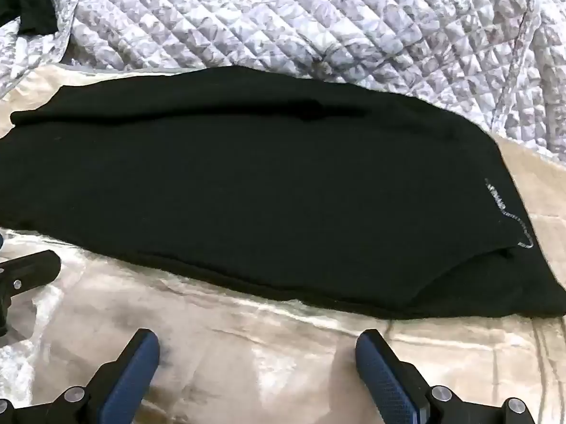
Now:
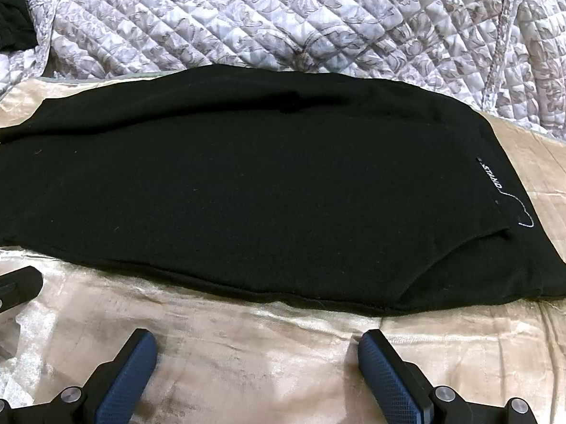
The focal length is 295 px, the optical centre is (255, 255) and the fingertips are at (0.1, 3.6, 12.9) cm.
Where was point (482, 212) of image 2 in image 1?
[486, 230]
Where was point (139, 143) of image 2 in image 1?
[161, 139]
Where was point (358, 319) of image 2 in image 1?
[367, 320]
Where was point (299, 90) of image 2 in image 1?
[318, 98]
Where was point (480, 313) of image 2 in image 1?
[478, 324]
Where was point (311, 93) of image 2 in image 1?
[331, 103]
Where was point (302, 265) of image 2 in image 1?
[320, 267]
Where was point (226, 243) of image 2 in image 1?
[249, 242]
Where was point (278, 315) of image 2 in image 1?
[294, 314]
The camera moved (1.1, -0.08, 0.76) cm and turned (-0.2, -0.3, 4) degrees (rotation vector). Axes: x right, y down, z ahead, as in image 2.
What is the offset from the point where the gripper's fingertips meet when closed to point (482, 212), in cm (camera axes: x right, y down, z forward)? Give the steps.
Same point in image 1: (486, 230)
Lens distortion: too large to triangulate
Depth: about 14.4 cm
Right of the camera: about 14.4 cm
Down from the camera: about -2.7 cm
From the fingertips = (right, down, depth) - fingertips = (14.4, -2.7, 14.4) - (0.1, 3.6, 12.9) = (14.3, -6.3, 1.5) cm
Between the fingers? no
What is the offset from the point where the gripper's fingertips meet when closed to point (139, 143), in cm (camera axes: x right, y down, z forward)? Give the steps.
Same point in image 1: (161, 139)
Lens distortion: too large to triangulate
Depth: about 21.5 cm
Right of the camera: about -9.5 cm
Down from the camera: about -9.1 cm
From the fingertips = (right, down, depth) - fingertips = (-9.5, -9.1, 21.5) - (0.1, 3.6, 12.9) = (-9.6, -12.7, 8.6) cm
Between the fingers? no
